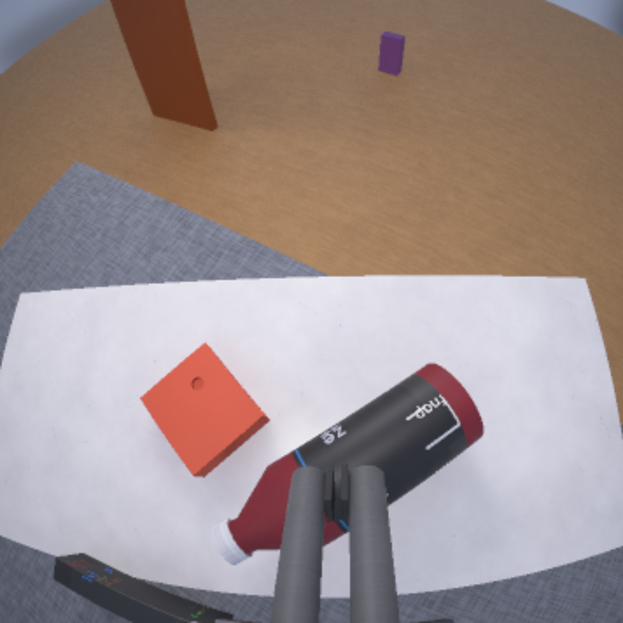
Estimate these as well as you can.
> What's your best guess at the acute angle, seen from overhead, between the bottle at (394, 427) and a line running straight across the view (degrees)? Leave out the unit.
31
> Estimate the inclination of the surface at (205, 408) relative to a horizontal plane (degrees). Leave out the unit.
0
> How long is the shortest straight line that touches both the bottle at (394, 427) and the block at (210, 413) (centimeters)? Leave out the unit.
3.2
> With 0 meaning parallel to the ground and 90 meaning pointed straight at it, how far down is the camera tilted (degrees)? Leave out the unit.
64
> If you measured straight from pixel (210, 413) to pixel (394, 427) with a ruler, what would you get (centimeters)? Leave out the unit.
13.5
